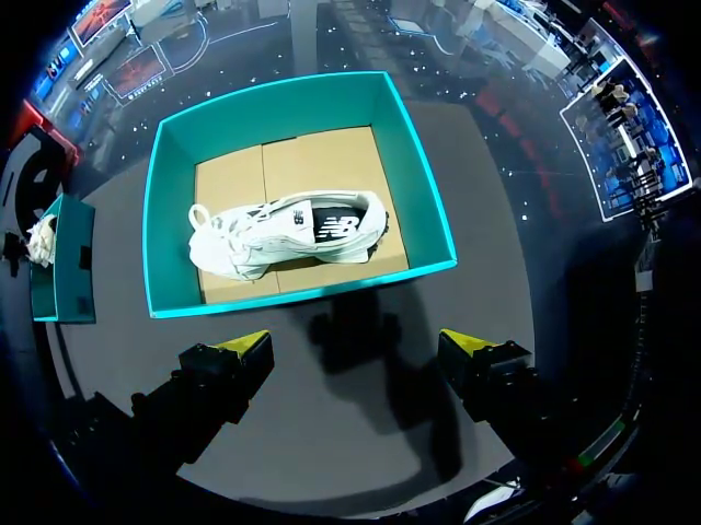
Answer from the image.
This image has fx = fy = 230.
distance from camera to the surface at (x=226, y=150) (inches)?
Approximately 14.0 in.
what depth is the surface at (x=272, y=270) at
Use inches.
Estimated at 13.7 in.
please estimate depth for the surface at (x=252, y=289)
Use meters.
Around 0.338 m.
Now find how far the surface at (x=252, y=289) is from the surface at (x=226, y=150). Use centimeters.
Approximately 26.1 cm.
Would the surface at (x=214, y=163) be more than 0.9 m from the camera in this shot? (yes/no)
No.
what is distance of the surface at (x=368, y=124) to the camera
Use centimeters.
Its depth is about 39.7 cm.
